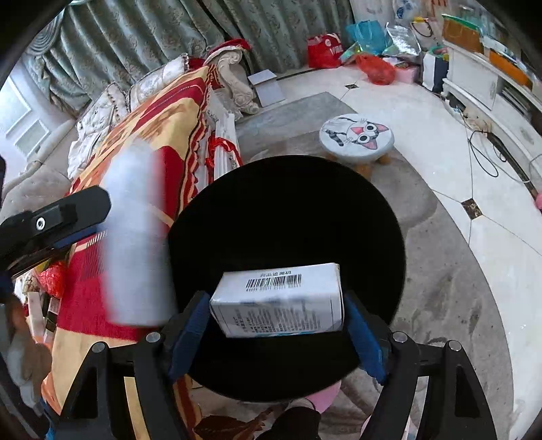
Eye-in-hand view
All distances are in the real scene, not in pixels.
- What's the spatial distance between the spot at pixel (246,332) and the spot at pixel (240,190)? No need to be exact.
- Close to 14cm.
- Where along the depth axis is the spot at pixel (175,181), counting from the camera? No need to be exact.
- The depth is 26cm.
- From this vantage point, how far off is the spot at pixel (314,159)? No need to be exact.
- 17cm or so.
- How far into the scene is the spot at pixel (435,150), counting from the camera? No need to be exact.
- The depth is 67cm.
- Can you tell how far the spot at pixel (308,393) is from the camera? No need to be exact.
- I'd say 9cm.
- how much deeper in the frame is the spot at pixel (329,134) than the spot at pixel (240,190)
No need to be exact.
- Estimated 44cm.
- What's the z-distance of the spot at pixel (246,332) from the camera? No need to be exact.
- I'd estimate 11cm.
